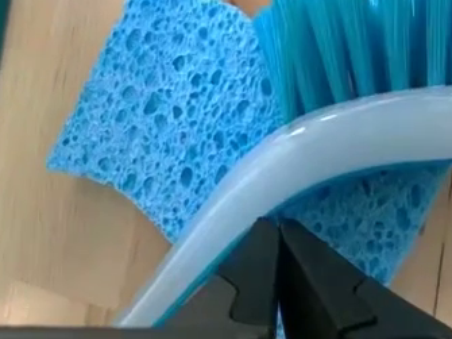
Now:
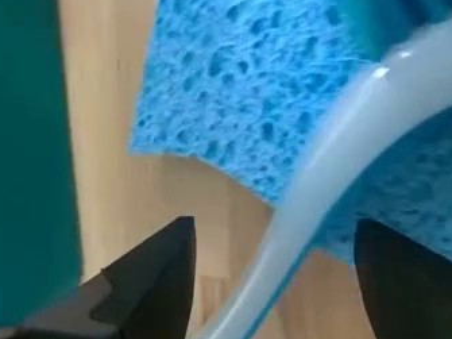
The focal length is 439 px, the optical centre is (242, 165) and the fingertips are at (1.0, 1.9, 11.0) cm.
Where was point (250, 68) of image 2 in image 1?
[183, 114]
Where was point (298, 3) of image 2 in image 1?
[238, 68]
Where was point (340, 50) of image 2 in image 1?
[267, 118]
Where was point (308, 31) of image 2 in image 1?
[242, 95]
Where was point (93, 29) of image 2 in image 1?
[39, 38]
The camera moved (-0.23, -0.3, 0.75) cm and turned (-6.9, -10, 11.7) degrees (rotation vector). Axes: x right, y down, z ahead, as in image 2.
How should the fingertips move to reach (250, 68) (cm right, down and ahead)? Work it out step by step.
Match in image 1: (183, 114)
Lens distortion: small
With the camera's turn undone = (183, 114) rotated by (6.9, 10, -11.7) degrees = (244, 66)
Disparity in x = 244 - 250 = -6 px, too small to triangulate
Depth by eye: about 11.6 cm
Right of the camera = (x - centre x) * depth / focal length = (250 - 242) * 11.6 / 439 = 0.2 cm
Down from the camera = (y - centre y) * depth / focal length = (68 - 165) * 11.6 / 439 = -2.6 cm
Offset = (right, down, depth) - fingertips = (0.2, -2.6, 11.6) - (1.0, 1.9, 11.0) = (-0.8, -4.5, 0.6) cm
Between the fingers? no
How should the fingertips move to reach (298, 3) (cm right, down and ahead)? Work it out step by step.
Match in image 1: (238, 68)
Lens distortion: small, but the point shifts too little to triangulate reliably
Depth by eye: about 10.8 cm
Right of the camera = (x - centre x) * depth / focal length = (298 - 242) * 10.8 / 439 = 1.4 cm
Down from the camera = (y - centre y) * depth / focal length = (3 - 165) * 10.8 / 439 = -4.0 cm
Offset = (right, down, depth) - fingertips = (1.4, -4.0, 10.8) - (1.0, 1.9, 11.0) = (0.4, -5.9, -0.2) cm
Between the fingers? no
